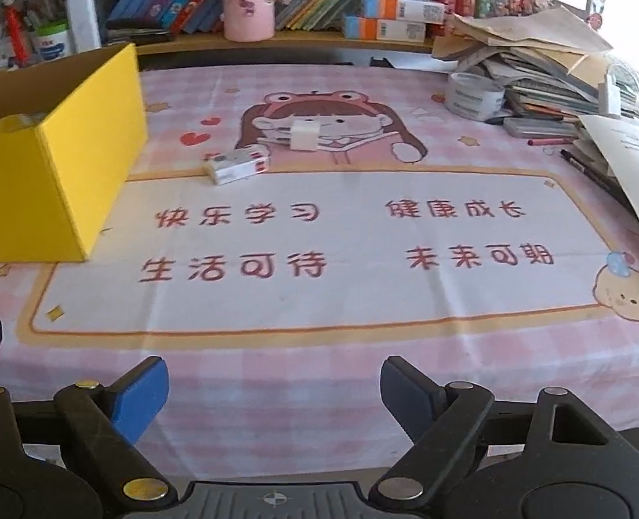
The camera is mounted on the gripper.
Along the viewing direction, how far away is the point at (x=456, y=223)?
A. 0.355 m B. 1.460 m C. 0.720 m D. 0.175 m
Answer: A
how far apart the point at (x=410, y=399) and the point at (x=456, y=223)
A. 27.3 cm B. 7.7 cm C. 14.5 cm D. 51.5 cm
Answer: A
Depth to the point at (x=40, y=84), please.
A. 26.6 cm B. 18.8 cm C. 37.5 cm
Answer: C
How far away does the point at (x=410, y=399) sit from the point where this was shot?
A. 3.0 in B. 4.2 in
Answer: B
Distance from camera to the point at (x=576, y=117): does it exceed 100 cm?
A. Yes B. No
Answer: B
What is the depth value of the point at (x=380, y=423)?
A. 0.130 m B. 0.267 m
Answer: B
